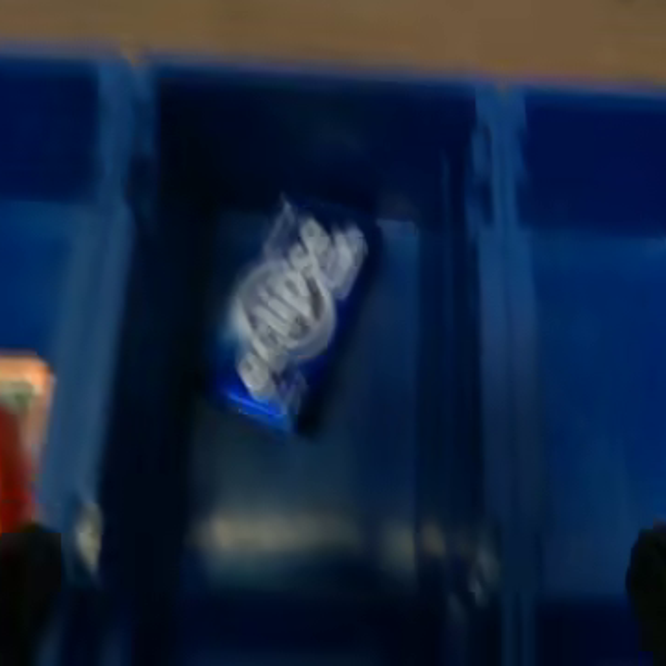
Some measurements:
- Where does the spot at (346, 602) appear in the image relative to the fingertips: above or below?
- Below.
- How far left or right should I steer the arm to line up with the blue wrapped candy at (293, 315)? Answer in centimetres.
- 2.3 centimetres left.
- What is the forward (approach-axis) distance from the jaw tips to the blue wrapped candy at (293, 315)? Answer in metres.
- 0.109 metres.
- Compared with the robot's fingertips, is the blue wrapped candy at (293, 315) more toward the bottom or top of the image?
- Top.
